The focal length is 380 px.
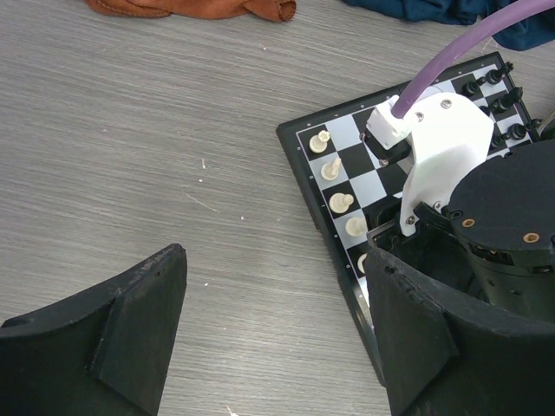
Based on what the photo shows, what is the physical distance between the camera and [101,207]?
356 mm

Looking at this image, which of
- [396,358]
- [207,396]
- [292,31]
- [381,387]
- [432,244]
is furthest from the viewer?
[292,31]

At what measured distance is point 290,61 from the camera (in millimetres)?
408

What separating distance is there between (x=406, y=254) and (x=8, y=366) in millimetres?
206

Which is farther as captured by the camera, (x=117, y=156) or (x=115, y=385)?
(x=117, y=156)

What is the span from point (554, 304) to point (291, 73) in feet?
1.123

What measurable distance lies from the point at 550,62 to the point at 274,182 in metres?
0.385

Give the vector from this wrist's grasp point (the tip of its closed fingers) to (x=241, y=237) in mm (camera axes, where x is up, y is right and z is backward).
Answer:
(-10, -34, -223)

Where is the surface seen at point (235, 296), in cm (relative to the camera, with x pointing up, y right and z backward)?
(-8.6, -4.1, -36.2)

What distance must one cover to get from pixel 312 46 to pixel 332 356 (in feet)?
1.082

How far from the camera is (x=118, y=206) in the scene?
1.177 feet

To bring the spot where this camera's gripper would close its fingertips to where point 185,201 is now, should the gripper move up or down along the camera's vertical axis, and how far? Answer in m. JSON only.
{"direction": "up", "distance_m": 0.025}

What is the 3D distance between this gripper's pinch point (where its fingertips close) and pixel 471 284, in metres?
0.117

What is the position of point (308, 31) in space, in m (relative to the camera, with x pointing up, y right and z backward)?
(0.197, 0.034, -0.417)

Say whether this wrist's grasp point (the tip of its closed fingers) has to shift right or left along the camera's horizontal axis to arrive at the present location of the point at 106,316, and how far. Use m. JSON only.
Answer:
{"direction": "left", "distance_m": 0.037}

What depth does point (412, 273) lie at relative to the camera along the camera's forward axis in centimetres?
10.9

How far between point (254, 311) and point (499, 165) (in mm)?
267

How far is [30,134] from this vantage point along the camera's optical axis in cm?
35.6

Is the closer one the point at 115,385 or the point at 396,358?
the point at 115,385

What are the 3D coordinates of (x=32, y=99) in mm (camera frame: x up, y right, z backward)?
(105, -237, -362)

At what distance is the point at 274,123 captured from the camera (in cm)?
39.5

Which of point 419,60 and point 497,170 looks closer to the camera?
point 497,170

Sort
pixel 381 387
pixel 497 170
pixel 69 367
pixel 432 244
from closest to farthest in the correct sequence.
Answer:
pixel 69 367 → pixel 497 170 → pixel 432 244 → pixel 381 387

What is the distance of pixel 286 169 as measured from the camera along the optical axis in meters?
0.390

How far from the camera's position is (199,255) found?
36.3 centimetres

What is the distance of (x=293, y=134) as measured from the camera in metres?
0.379

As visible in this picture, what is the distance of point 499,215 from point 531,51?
446 millimetres
